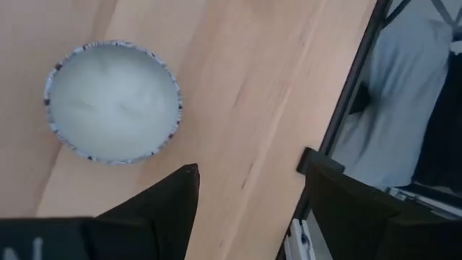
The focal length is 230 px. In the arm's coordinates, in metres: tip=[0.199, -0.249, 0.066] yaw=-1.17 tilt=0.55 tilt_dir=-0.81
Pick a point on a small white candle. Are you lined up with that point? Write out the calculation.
Small white candle: at (112, 101)
Where the gripper would land: (198, 144)
Error right in the picture ≈ -0.055 m
Error up in the picture ≈ 0.033 m
Picture right, in the arm's axes = (cos(yaw), sin(yaw)) = (cos(-1.17), sin(-1.17)) = (0.390, -0.921)
Picture up, in the arm's axes = (-sin(yaw), cos(yaw)) = (0.921, 0.390)
Move = error right × picture right + error up × picture up = -0.055 × (0.390, -0.921) + 0.033 × (0.921, 0.390) = (0.009, 0.064) m
New position = tip + move = (0.199, -0.249) + (0.009, 0.064) = (0.208, -0.185) m
Distance to move = √(0.009² + 0.064²) = 0.065 m
Lined up (within 0.02 m)? 0.065 ≥ 0.02, so no
